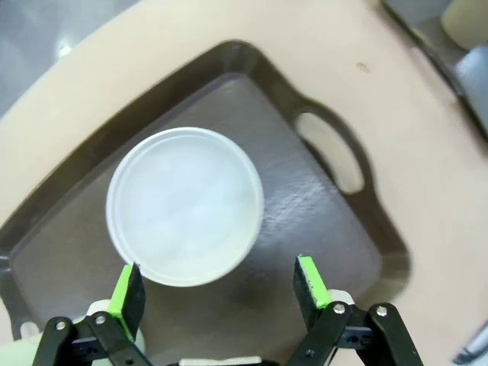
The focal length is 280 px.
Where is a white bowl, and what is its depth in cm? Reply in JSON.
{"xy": [184, 204], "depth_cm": 23.5}
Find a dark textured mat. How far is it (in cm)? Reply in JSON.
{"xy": [305, 222], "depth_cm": 23.6}
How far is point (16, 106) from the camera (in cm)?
27.8
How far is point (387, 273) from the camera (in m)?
0.22
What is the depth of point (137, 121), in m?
0.25
